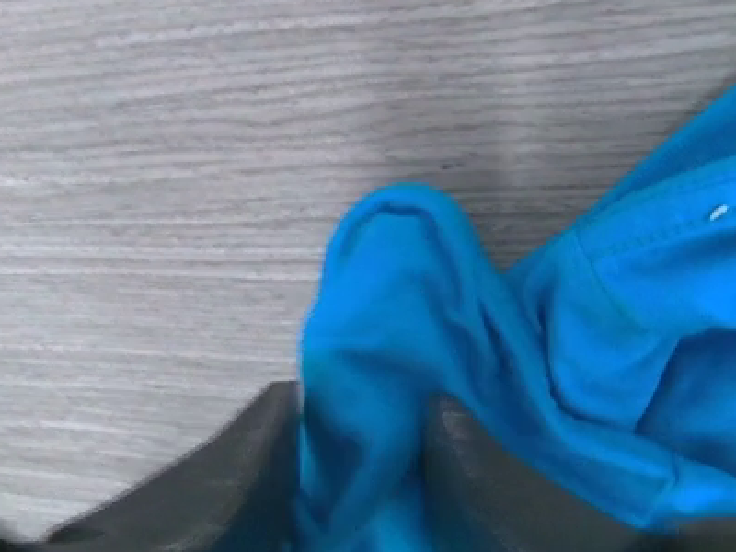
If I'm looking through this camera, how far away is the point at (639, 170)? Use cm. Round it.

15 cm.

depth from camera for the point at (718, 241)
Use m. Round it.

0.14 m.

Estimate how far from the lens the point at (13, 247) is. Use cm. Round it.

21 cm.

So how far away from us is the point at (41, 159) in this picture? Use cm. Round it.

20 cm.

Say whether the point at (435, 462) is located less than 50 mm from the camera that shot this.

Nope.

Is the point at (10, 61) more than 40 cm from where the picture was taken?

Nope.

